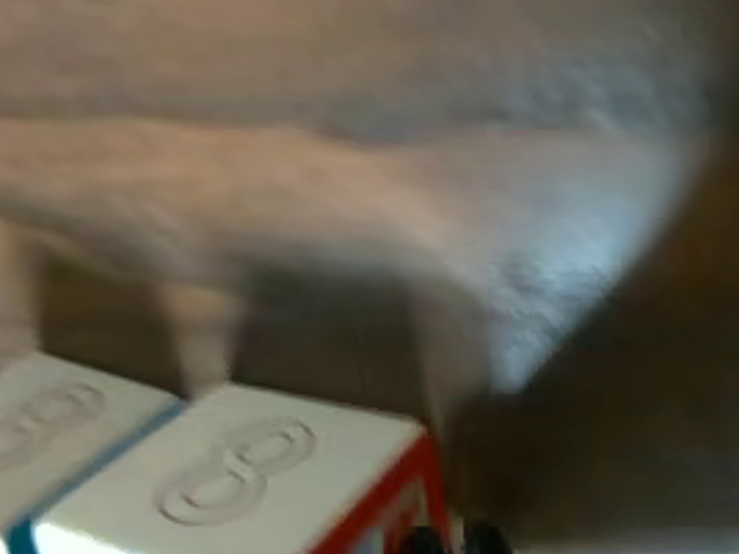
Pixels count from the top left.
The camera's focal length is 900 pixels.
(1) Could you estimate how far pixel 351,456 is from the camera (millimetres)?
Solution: 94 millimetres
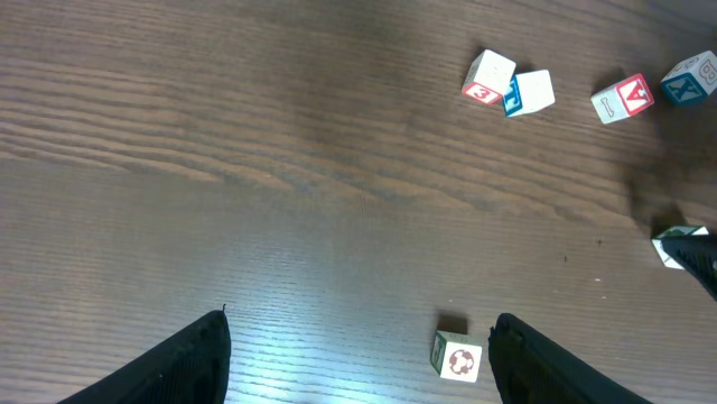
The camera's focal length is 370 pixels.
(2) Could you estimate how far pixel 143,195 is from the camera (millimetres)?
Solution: 297 millimetres
